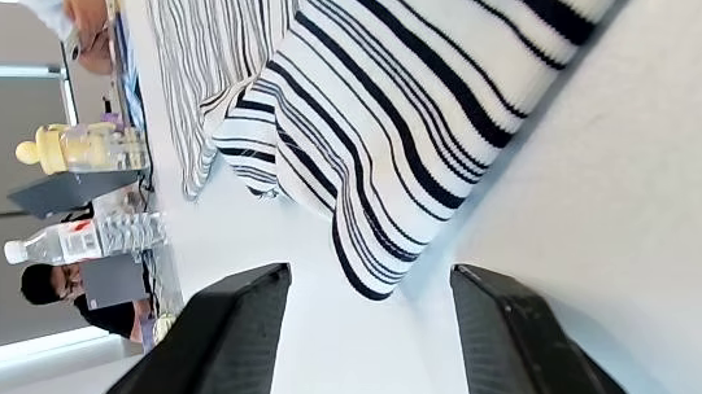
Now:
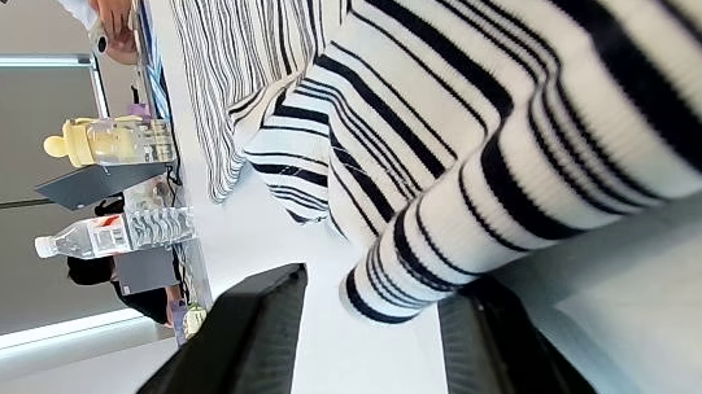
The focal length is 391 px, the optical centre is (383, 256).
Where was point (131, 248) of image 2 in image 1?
[102, 253]
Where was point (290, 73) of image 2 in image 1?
[250, 75]
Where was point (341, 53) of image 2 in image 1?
[283, 59]
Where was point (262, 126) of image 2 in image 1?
[227, 116]
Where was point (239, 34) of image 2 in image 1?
[210, 45]
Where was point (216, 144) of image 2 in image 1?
[188, 144]
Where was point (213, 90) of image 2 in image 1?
[187, 93]
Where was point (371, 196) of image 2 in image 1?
[307, 165]
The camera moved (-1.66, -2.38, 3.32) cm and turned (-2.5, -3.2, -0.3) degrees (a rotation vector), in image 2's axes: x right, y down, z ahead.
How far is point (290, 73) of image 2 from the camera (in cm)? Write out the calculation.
Same point in image 1: (250, 75)
Lens distortion: small
Corrected for the turn = (250, 75) rotated by (2.5, 3.2, 0.3) degrees = (272, 57)
Disparity in x = 272 - 290 = -18 px
Pixels from centre = 272 - 383 = -111 px
Depth = (focal length · move right - pixels from centre · move ahead) / disparity = (391 · (-1.66) - (-111) · 3.32) / (-18) = (-649.06 - (-368.52)) / (-18) = -280.54 / (-18) = 15.6 cm
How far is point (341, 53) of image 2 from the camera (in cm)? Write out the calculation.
Same point in image 1: (283, 59)
Lens distortion: small
Corrected for the turn = (283, 59) rotated by (2.5, 3.2, 0.3) degrees = (305, 39)
Disparity in x = 305 - 341 = -36 px
Pixels from centre = 305 - 383 = -78 px
Depth = (focal length · move right - pixels from centre · move ahead) / disparity = (391 · (-1.66) - (-78) · 3.32) / (-36) = (-649.06 - (-258.96)) / (-36) = -390.1 / (-36) = 10.8 cm
